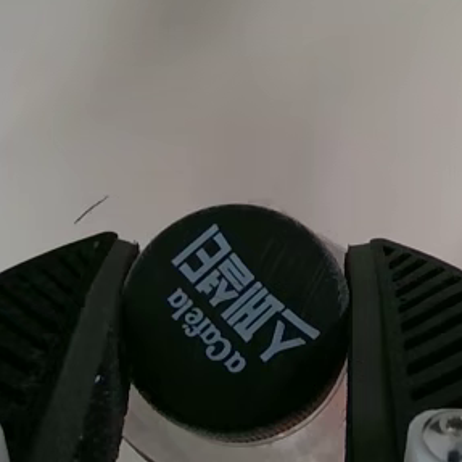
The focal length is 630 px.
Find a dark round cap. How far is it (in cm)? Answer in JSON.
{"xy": [234, 300], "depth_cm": 10.7}
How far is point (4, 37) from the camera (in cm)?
38.3
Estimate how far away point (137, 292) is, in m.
0.110
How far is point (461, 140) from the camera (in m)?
0.362
